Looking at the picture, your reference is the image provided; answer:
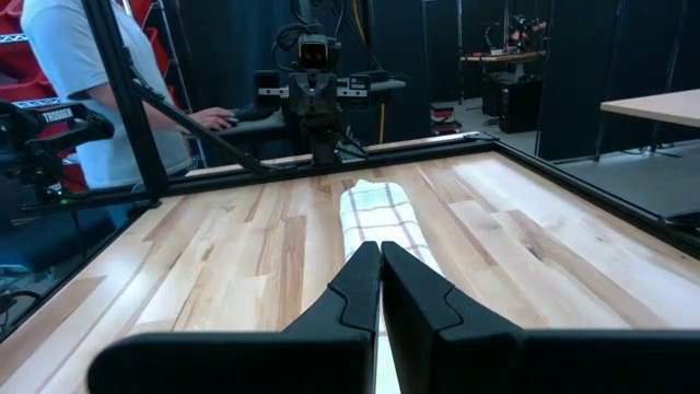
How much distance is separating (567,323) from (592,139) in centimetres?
298.0

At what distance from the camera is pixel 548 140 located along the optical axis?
2.702m

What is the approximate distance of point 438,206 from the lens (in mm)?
529

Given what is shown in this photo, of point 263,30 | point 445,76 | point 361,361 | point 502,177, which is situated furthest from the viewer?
point 445,76

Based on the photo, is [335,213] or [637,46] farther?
[637,46]

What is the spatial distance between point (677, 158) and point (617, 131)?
17.43 inches

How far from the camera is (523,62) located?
346.2cm

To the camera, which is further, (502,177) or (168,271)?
(502,177)

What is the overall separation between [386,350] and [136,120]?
0.594m

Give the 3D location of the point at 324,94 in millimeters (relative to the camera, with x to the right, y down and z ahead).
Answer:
(-36, -157, 537)

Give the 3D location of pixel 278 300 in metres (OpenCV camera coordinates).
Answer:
(-0.072, 0.105, 0.363)

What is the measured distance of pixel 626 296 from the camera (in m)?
0.315

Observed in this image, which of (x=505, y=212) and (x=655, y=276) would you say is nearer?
(x=655, y=276)

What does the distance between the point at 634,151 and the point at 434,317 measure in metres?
3.583

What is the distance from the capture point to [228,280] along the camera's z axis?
40.6cm

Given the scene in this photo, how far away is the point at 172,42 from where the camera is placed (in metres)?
1.630

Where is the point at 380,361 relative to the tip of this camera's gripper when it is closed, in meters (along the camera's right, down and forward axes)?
(0.015, 0.110, 0.168)

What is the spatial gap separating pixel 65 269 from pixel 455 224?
1.755ft

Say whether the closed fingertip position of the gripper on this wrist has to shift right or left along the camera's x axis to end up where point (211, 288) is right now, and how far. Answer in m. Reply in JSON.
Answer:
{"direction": "left", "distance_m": 0.164}

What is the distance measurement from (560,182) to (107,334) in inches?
24.52

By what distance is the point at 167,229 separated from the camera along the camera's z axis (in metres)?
0.558

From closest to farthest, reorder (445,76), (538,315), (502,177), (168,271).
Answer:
(538,315) → (168,271) → (502,177) → (445,76)

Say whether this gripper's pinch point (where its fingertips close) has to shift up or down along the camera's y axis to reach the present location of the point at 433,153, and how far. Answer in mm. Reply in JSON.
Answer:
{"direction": "up", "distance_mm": 113}

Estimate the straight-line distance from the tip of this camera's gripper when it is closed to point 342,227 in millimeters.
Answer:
388

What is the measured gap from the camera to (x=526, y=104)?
3469mm

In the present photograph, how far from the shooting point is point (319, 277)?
0.393 m

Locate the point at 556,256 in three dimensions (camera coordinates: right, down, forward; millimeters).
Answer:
(225, 63, 381)
